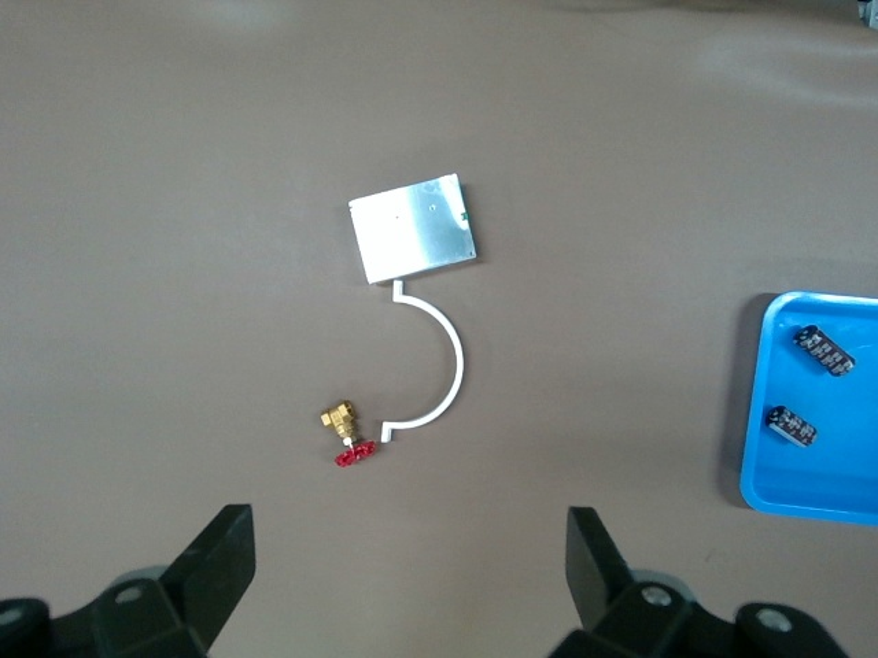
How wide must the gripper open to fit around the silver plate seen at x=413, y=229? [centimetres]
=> 13.1 cm, roughly.
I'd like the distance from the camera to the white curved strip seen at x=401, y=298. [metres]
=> Looks like 0.640 m.
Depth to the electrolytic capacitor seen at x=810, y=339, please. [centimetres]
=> It's about 61.0 cm away.
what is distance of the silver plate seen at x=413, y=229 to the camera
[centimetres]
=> That's 61.7 cm.
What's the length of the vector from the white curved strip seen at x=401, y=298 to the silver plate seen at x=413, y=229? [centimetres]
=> 8.3 cm or so.
